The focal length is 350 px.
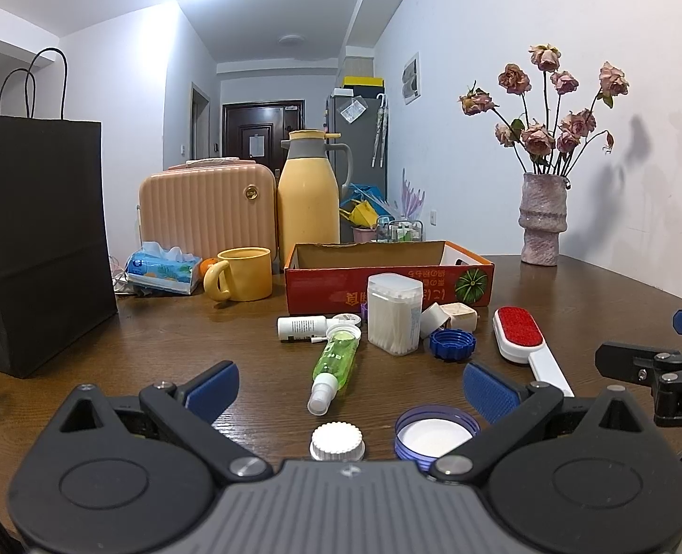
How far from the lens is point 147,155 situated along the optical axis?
2.486m

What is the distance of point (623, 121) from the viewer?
2.084 ft

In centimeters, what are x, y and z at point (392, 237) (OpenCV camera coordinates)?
(33.8, -25.7, 227.7)

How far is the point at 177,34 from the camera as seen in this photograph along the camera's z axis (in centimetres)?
239.4

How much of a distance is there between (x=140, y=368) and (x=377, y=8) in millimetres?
3311

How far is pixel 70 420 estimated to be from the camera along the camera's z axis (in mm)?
67

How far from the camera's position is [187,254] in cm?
66.3

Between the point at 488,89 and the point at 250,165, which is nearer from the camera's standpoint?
the point at 250,165

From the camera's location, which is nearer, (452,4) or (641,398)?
(641,398)

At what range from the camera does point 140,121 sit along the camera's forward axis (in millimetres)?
2397

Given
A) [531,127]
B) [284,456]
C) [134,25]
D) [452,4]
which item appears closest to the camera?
[284,456]

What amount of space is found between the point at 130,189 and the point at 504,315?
9.843ft

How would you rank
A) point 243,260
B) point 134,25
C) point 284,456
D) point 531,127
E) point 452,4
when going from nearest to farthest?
point 284,456 < point 243,260 < point 531,127 < point 452,4 < point 134,25

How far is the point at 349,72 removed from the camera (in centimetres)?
355.1

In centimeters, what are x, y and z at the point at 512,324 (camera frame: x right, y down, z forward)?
(20.9, 5.9, 39.2)

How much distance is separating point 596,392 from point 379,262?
51.2 cm

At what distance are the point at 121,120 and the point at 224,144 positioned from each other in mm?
2265

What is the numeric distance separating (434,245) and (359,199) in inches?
93.31

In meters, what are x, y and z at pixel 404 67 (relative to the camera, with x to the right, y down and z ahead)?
(0.492, -1.657, 2.408)

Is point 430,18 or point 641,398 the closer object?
point 641,398

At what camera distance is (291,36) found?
3.361m

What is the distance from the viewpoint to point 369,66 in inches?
137.38

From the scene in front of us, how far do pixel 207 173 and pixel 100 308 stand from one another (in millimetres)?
346
